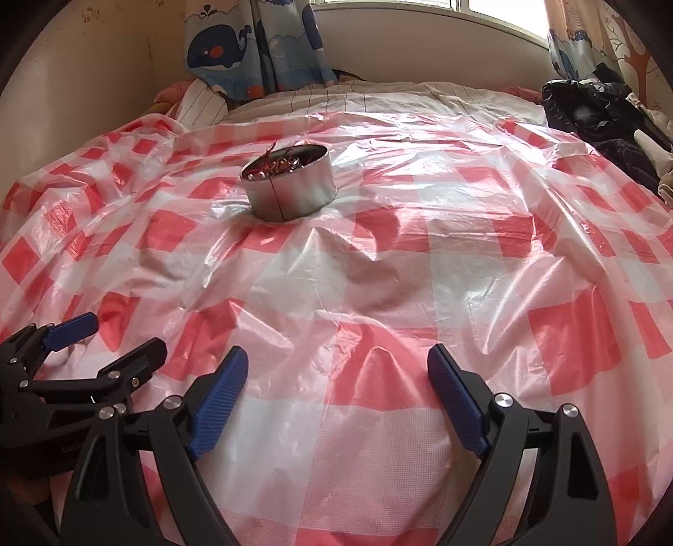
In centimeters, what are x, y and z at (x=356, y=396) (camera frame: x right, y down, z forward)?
(0.9, 5.5, 11.5)

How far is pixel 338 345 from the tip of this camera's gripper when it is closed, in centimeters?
0.9

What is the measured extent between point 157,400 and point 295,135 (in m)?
0.495

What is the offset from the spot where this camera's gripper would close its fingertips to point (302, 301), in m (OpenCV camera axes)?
(-0.023, -0.025, 0.030)

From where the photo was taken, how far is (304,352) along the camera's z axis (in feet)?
0.445

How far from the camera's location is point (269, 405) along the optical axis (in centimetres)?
11.4

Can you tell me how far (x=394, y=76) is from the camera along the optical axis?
77.9 cm

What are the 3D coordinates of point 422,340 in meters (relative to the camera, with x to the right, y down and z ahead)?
(0.046, 0.032, 0.134)

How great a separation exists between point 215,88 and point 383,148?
0.721 m

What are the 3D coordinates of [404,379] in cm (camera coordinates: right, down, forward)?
(3.3, 4.8, 12.0)

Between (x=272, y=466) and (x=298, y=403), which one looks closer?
(x=272, y=466)

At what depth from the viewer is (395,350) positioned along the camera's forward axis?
0.132m

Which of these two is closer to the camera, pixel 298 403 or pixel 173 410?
pixel 173 410

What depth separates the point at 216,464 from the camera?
89 millimetres

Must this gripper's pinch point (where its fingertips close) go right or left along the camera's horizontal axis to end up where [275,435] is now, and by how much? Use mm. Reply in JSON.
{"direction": "left", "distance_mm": 30}

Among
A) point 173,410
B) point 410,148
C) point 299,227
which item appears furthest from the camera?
point 410,148

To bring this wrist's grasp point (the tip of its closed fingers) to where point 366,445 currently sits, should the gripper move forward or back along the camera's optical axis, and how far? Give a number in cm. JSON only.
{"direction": "back", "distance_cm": 3.3}

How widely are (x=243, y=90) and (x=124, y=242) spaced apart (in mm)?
819

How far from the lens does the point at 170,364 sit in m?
0.132

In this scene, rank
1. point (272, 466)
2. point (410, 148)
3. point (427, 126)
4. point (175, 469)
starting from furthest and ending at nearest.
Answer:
point (427, 126)
point (410, 148)
point (272, 466)
point (175, 469)

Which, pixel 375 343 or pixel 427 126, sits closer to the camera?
pixel 375 343

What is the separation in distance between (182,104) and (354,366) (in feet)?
2.628

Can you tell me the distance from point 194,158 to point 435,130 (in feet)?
1.603

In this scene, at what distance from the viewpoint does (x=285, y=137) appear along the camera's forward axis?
452 mm

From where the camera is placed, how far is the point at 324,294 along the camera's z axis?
162 mm

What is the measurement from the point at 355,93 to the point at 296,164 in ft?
1.927

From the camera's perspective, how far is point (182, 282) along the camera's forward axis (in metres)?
0.181
